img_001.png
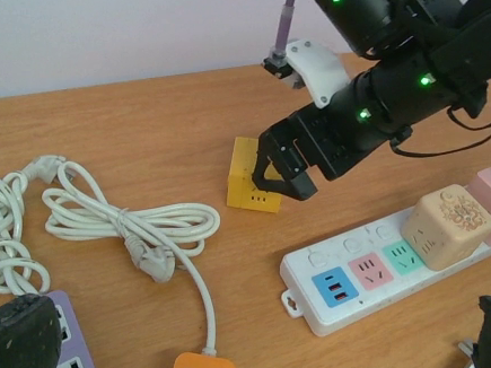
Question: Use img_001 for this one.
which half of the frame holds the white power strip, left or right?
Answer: Right.

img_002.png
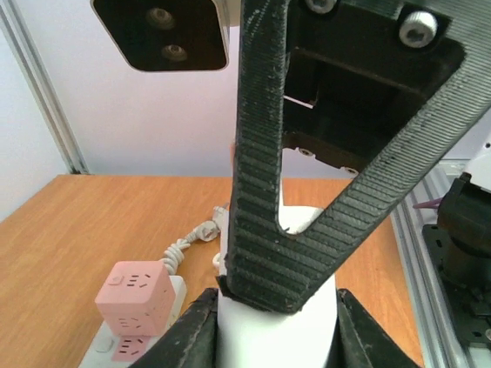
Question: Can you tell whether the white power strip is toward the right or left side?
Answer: Left.

